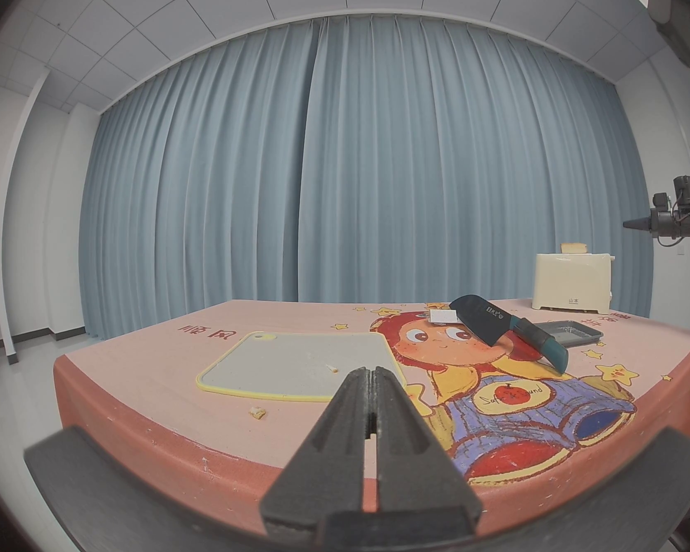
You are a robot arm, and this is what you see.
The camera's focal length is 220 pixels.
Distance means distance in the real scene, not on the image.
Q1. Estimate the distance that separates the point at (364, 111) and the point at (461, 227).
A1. Around 90.4 cm, point to point.

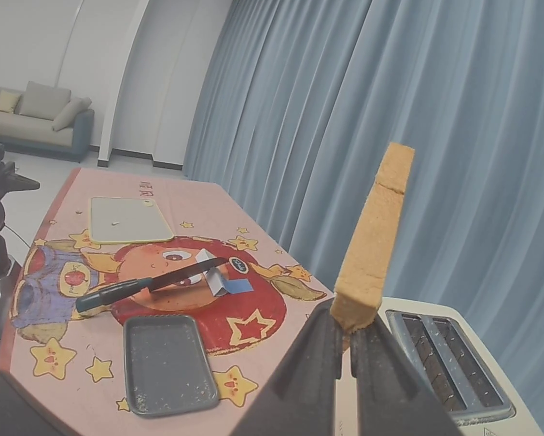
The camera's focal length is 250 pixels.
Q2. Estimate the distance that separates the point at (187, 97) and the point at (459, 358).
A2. Around 416.6 cm, point to point.

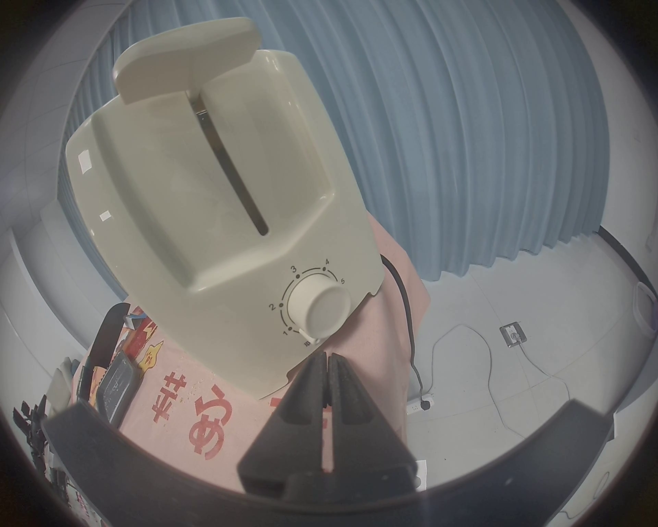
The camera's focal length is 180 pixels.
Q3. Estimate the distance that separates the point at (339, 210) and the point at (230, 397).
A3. Around 14.2 cm, point to point.

